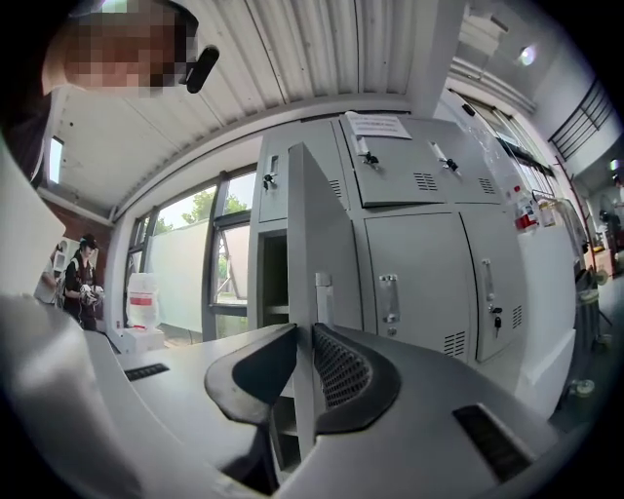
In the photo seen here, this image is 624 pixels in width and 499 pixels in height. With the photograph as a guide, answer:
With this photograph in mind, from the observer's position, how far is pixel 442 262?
0.966ft

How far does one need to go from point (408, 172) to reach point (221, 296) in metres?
1.579

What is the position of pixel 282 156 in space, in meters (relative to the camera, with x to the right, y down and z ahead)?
(-0.101, -0.336, 0.472)

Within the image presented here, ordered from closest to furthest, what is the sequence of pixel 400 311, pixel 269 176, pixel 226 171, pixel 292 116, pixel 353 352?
pixel 353 352
pixel 400 311
pixel 269 176
pixel 292 116
pixel 226 171

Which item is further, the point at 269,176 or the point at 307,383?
the point at 269,176

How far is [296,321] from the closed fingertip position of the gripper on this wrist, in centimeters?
0.5

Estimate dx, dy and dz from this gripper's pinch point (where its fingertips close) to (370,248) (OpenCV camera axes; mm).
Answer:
(150, -58, 234)

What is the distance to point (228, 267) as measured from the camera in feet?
4.244

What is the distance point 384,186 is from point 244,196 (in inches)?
57.54

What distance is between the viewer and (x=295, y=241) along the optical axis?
0.119 m

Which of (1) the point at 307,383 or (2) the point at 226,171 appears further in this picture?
(2) the point at 226,171

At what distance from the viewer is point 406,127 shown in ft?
1.347

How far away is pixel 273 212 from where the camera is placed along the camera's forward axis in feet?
1.368

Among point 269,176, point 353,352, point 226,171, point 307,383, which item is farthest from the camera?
point 226,171

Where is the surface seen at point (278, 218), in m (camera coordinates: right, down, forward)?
(-0.091, -0.089, 0.409)

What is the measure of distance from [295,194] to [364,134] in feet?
1.578

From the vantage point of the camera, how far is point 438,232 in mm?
313

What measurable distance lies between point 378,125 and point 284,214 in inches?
19.09

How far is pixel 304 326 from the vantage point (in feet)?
0.350

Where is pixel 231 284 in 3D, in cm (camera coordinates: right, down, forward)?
(-72.9, 31.4, 125.1)

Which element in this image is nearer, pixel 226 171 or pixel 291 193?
pixel 291 193

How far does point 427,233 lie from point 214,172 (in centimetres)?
209.5

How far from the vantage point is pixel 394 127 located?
1.352ft

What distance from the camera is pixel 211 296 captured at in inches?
46.94

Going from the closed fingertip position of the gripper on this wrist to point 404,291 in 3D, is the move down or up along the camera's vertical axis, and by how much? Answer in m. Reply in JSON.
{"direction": "down", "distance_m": 0.043}

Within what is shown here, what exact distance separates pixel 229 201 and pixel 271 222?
139.5 cm

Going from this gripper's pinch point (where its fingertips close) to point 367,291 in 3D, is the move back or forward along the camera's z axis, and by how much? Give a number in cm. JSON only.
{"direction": "forward", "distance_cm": 21.2}
